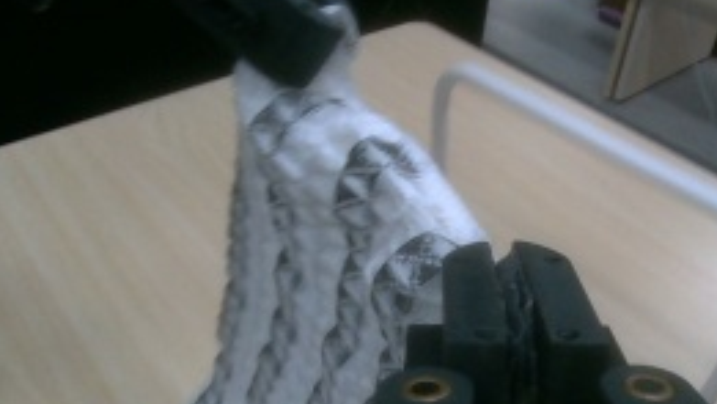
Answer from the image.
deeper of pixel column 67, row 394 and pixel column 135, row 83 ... Pixel column 135, row 83
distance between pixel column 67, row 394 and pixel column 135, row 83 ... 85.8 centimeters
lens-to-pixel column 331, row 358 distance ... 14.2 centimeters
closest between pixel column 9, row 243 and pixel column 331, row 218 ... Pixel column 331, row 218
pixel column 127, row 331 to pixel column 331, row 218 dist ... 29.6 centimeters
